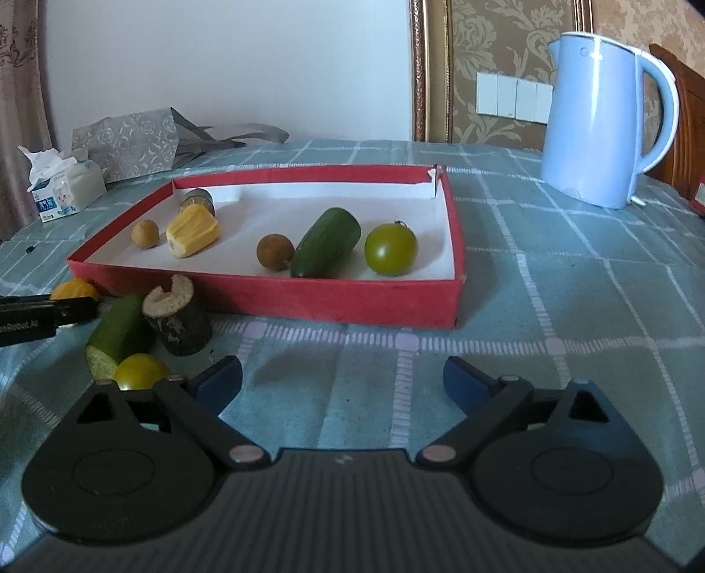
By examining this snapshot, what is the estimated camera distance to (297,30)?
1.961ft

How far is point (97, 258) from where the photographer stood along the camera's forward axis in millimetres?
251

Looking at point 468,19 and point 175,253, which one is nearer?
point 175,253

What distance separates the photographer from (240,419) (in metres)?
0.14

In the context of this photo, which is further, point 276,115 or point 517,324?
point 276,115

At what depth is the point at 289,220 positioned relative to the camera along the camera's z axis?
302 mm

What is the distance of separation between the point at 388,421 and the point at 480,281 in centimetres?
12.6

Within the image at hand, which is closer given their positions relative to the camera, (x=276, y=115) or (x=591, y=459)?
(x=591, y=459)

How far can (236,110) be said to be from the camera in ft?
2.39

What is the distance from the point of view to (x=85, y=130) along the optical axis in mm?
470

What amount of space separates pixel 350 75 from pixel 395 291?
68.0 cm

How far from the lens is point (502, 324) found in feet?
0.60

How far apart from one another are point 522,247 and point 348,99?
23.71 inches

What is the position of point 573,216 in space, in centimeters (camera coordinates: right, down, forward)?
(26.1, -7.2, 30.0)

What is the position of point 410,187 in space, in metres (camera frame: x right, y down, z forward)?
(0.069, -0.093, 0.318)

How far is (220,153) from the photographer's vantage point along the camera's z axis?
574mm

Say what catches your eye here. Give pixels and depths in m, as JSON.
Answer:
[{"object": "cloth", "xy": [573, 309], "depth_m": 0.185}]

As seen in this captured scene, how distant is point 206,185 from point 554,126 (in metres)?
0.47
